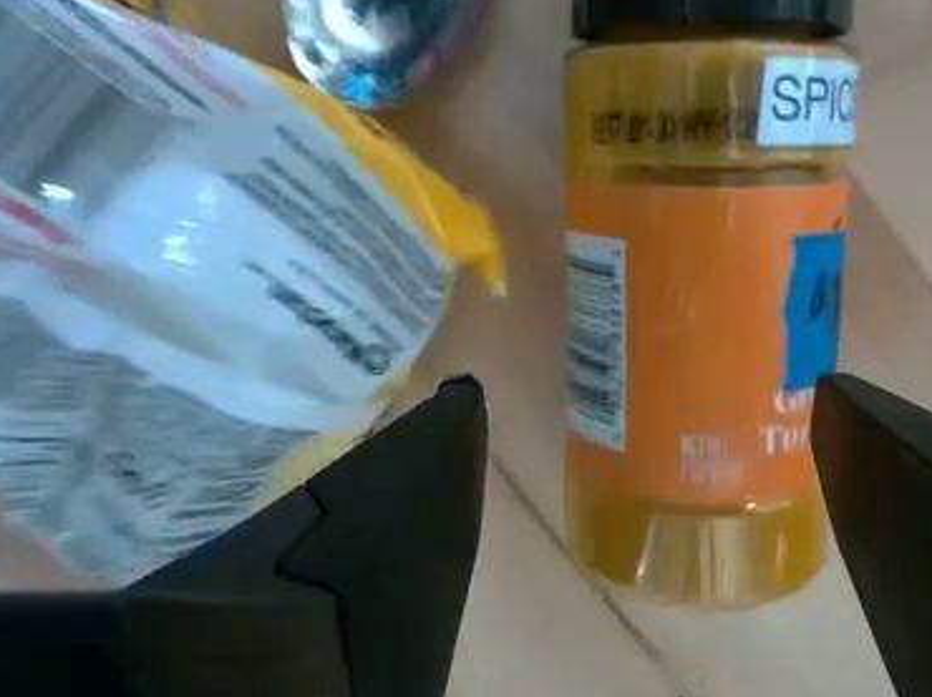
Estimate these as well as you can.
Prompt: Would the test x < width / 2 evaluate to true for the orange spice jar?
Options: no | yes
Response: no

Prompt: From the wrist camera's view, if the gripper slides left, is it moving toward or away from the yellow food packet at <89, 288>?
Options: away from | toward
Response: toward

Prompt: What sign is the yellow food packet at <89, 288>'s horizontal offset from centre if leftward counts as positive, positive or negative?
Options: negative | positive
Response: positive

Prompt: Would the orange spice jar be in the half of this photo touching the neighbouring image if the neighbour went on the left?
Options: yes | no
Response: no

